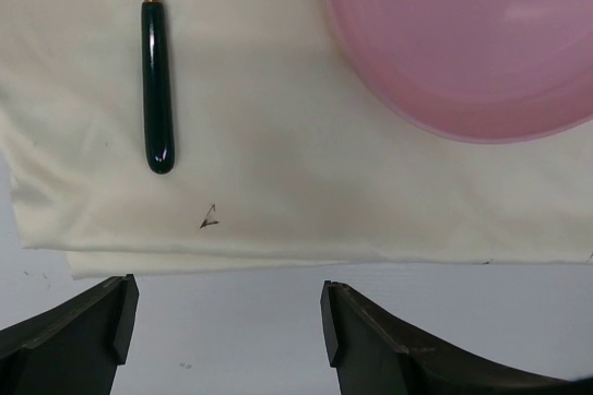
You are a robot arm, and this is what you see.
fingertip-to-plate at pixel (474, 53) distance ... 17.9 cm
